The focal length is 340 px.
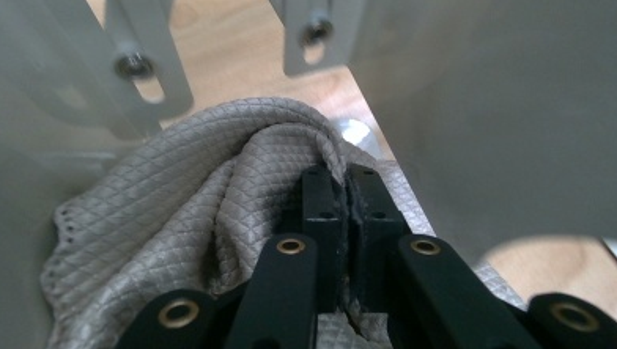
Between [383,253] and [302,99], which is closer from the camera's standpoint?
[383,253]

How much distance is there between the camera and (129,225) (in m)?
0.09

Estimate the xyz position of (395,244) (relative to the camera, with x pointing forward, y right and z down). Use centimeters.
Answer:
(7.3, 1.9, 1.5)

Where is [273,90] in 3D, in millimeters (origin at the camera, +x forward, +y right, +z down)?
(139, -14, -34)

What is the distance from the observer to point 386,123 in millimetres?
140

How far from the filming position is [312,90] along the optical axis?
0.461 feet

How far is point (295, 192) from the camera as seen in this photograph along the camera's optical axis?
9.8 cm

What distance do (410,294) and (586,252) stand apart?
0.10m

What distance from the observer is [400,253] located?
0.224 ft

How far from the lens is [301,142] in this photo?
99mm

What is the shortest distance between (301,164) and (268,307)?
0.167 ft

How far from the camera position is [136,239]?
9.1cm

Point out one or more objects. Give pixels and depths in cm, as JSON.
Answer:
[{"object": "grey cloth", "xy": [206, 220], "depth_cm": 9.3}]

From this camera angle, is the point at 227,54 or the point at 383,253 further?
the point at 227,54

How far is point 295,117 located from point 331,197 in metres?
0.03

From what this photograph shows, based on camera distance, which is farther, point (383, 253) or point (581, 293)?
point (581, 293)

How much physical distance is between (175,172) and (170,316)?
1.83 inches

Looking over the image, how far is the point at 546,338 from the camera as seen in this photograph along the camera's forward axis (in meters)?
0.05
